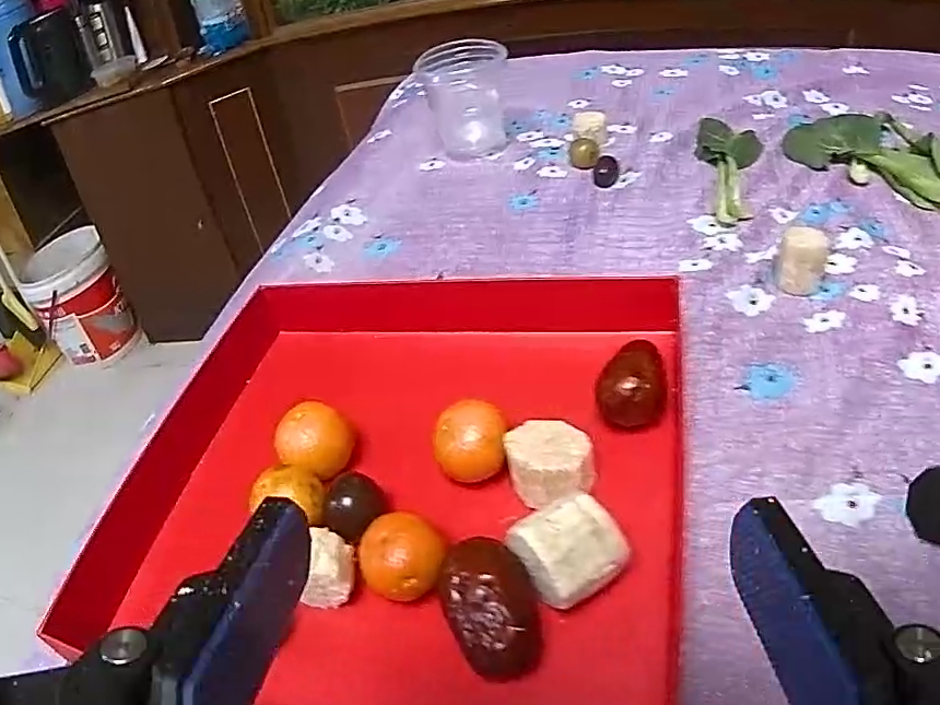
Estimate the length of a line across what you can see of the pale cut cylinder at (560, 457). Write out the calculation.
Physical span: about 3.3 cm
Endpoints: (509, 472), (593, 449)
Apparent span = sqrt((593 - 509)^2 + (472 - 449)^2) = 87 px
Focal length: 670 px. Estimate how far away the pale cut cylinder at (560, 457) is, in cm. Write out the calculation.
Distance from the camera = focal length * physical span / apparent span = 670 * 3.3 / 87 = 25.4 cm
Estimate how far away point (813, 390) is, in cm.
29.1
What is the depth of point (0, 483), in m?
1.356
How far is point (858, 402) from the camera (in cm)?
28.1
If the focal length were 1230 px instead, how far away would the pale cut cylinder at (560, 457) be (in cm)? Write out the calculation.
Distance from the camera = focal length * physical span / apparent span = 1230 * 3.3 / 87 = 46.7 cm
